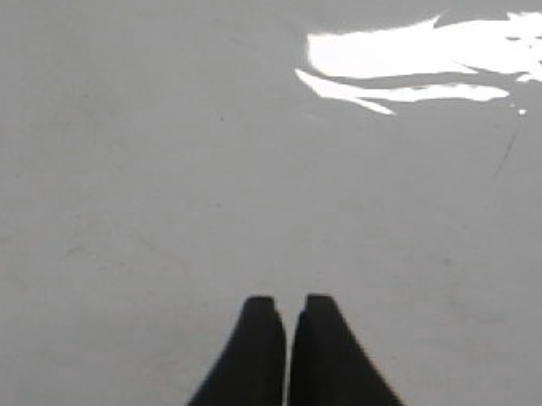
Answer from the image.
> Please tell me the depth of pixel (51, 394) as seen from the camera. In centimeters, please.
Depth: 23 cm.
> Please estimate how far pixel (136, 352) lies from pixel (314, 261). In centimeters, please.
Close to 6 cm.
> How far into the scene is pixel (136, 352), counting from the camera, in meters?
It's 0.23 m away.
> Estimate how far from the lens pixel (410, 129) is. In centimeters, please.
That's 24 cm.
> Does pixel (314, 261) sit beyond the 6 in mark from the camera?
Yes.
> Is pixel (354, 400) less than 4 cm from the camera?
No.
